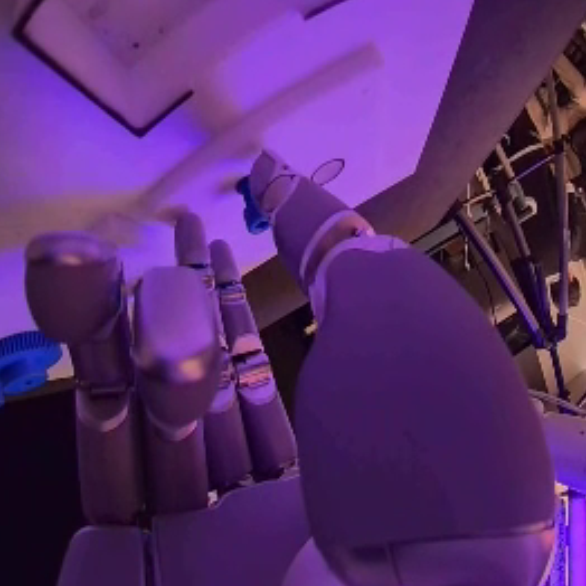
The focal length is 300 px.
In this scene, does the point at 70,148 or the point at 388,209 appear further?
the point at 388,209

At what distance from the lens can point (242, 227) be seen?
0.593 ft

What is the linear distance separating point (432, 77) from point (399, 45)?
42mm

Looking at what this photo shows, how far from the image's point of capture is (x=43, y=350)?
157mm

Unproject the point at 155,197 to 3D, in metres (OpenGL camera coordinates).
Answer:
(-0.059, 0.033, -0.119)

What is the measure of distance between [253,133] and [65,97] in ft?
0.226

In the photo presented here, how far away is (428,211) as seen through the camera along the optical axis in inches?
17.37

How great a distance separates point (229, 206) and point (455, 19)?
130 millimetres

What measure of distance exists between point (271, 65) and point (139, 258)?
0.352 feet

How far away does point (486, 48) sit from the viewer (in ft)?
0.424

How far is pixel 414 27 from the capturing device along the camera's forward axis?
0.096 metres

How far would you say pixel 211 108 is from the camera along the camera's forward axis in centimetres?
9.3

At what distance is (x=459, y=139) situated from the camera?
0.781ft

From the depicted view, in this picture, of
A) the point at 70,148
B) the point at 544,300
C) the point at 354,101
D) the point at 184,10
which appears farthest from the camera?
the point at 544,300

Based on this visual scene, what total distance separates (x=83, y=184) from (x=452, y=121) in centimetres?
23.9

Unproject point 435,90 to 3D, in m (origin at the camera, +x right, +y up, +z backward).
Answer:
(0.080, 0.093, -0.144)

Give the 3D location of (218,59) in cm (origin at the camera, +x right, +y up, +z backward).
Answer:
(-1.8, 4.4, -6.2)

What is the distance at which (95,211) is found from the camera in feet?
0.346

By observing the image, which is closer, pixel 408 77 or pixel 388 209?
pixel 408 77

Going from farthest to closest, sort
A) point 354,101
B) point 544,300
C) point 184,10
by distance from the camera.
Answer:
point 544,300 > point 354,101 > point 184,10

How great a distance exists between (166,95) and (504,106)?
0.919 feet

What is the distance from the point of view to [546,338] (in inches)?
21.67
